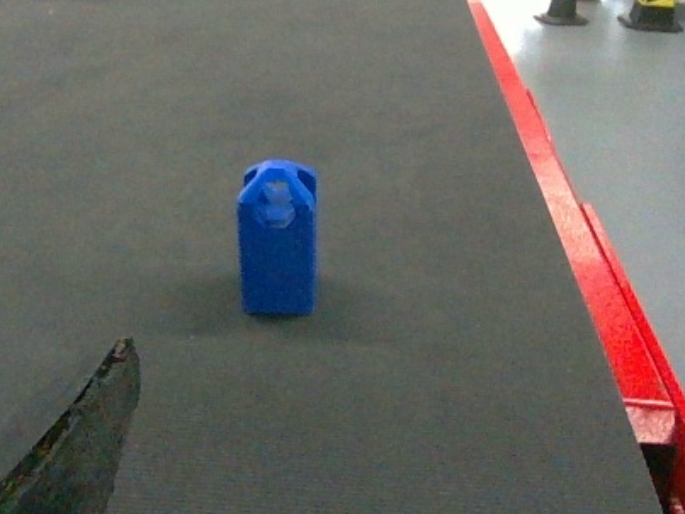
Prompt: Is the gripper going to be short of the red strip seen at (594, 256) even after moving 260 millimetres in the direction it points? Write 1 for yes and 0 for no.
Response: 1

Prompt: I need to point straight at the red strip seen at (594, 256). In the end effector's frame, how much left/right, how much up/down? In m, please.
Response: 0.164 metres to the right; 0.225 metres down.

